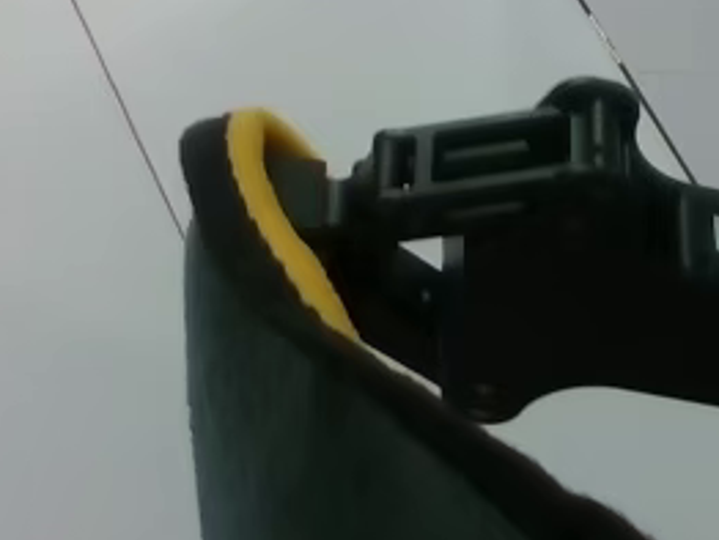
Tell me the distance between the camera and pixel (75,352). Give it in centimeters. Answer: It's about 64.1cm away.
Identify the one closer to the camera: pixel (163,379) or pixel (476,319). Answer: Pixel (476,319) is closest.
Pixel (177,78) and pixel (613,100): which is further from the camera? Answer: pixel (177,78)
Estimate the distance that separates pixel (177,78) and pixel (465,294). Give it in centimeters. Answer: About 53.8cm, straight-line.
